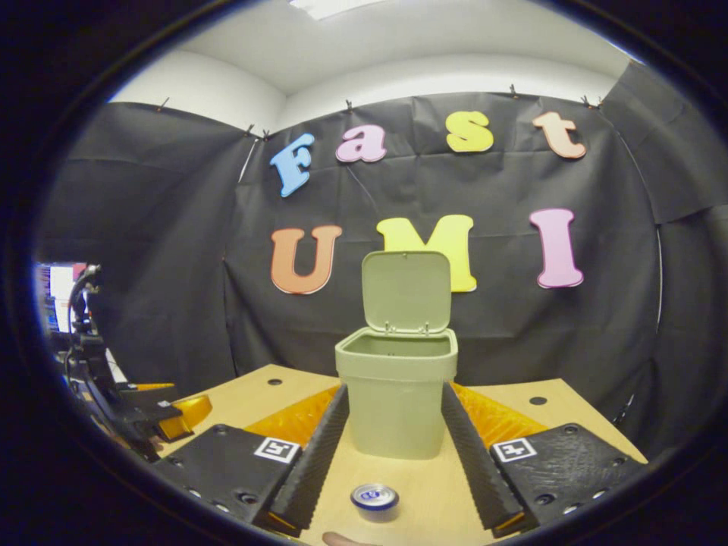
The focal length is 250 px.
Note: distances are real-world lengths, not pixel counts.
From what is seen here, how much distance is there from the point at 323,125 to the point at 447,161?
0.69 m

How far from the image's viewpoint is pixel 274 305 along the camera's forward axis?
0.94 m

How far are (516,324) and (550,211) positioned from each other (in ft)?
1.48

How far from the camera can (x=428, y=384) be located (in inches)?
12.47

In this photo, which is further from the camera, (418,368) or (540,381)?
(540,381)

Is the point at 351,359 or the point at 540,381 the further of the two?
the point at 540,381

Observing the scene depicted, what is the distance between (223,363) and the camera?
0.89 metres

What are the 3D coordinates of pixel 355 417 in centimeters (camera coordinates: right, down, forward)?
(-2.5, 28.5, 35.3)

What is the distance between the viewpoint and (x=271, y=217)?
100.9 cm

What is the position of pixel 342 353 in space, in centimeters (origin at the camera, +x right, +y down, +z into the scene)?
(-3.7, 14.3, 36.1)

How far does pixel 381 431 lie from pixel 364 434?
0.04m

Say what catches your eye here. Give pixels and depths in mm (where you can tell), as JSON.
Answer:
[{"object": "garbage bin", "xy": [396, 394], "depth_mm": 330}, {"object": "pop can", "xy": [374, 501]}]

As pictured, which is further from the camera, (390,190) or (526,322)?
(390,190)

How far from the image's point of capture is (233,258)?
0.98m

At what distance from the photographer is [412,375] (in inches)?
12.68

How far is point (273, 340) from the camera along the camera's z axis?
3.094ft

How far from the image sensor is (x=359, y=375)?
34.7 cm

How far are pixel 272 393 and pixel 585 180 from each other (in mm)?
1363
